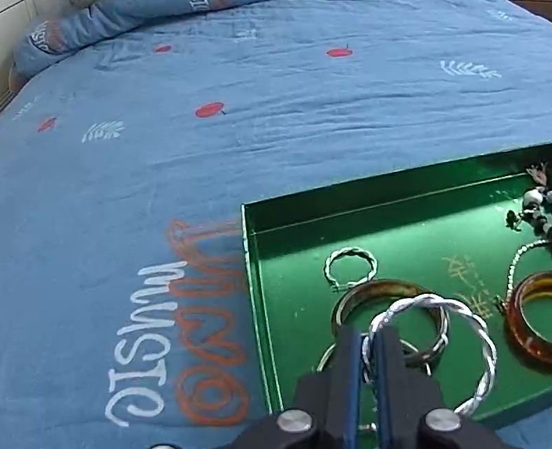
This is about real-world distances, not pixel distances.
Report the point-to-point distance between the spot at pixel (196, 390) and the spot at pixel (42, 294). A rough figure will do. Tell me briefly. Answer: Estimated: 21 cm.
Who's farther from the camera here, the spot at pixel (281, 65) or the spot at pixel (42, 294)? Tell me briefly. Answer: The spot at pixel (281, 65) is the farther one.
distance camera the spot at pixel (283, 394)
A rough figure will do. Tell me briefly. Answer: It's roughly 26 cm from the lens.
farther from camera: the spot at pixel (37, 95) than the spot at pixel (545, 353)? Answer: yep
